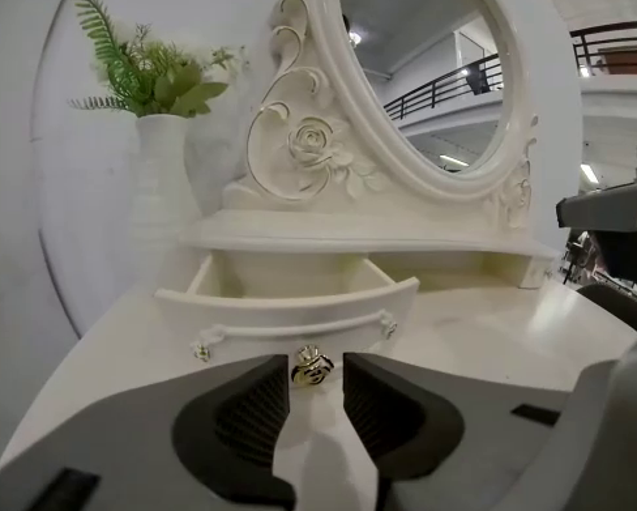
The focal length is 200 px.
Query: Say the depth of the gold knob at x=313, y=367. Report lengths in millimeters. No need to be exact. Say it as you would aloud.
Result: one hundred five millimetres
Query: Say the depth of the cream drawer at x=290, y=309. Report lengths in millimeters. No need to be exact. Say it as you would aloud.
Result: one hundred millimetres
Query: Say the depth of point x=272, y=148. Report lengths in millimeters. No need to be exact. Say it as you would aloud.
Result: two hundred thirty-six millimetres
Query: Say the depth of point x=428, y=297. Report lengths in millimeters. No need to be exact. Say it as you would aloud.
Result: two hundred sixty-three millimetres
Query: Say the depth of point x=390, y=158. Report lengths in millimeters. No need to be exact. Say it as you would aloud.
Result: two hundred sixty-four millimetres
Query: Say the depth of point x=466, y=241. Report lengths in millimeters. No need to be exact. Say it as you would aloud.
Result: two hundred twenty-one millimetres
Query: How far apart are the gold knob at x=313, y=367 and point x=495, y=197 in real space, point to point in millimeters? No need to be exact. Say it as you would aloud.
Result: four hundred ninety-seven millimetres
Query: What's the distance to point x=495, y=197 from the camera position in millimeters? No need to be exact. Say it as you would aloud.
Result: three hundred forty-one millimetres
